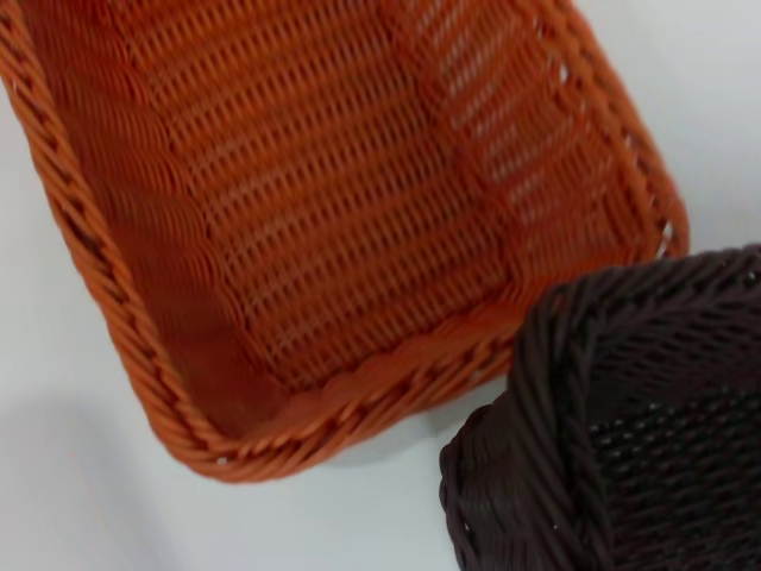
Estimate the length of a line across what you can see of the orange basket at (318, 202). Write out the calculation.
Physical size: about 20.5 cm
Opposite edges: (79, 269), (587, 30)
Size in the image = sqrt((587 - 79)^2 + (269 - 30)^2) = 561 px
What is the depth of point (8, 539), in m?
0.300
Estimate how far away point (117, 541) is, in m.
0.302
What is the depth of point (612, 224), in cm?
27.8
